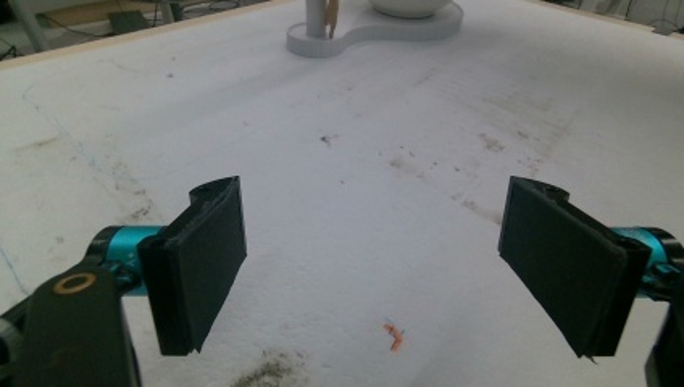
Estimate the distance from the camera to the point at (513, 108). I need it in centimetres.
approximately 30.0cm

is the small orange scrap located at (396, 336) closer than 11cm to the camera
no

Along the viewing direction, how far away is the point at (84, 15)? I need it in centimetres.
approximately 184.2cm

